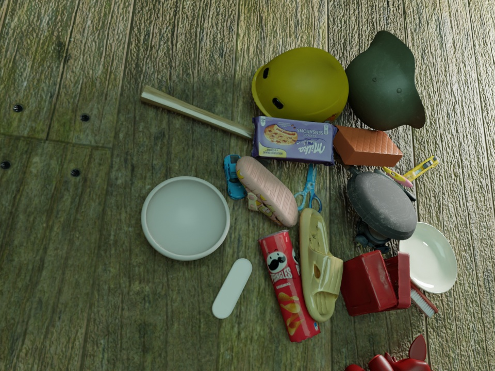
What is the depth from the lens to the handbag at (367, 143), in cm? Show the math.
Edges: (333, 144), (402, 153)
True size across the view ≈ 17.4 cm
Size in pixels = sqrt((402 - 333)^2 + (153 - 144)^2) = 70 px
Focal length ≈ 470 px
Depth = focal length * true size / size in pixels = 470 * 17.4 / 70 = 116.8 cm
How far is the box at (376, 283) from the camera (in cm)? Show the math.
Edges: (341, 283), (410, 283)
True size across the view ≈ 15.4 cm
Size in pixels = 410 - 341 = 69 px
Depth = focal length * true size / size in pixels = 470 * 15.4 / 69 = 104.9 cm
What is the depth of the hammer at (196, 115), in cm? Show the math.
Edges: (142, 92), (253, 133)
True size across the view ≈ 27.2 cm
Size in pixels = sqrt((253 - 142)^2 + (133 - 92)^2) = 118 px
Depth = focal length * true size / size in pixels = 470 * 27.2 / 118 = 108.3 cm
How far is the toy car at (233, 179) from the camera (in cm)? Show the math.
Edges: (229, 154), (237, 199)
True size across the view ≈ 10.5 cm
Size in pixels = sqrt((237 - 229)^2 + (199 - 154)^2) = 46 px
Depth = focal length * true size / size in pixels = 470 * 10.5 / 46 = 107.3 cm
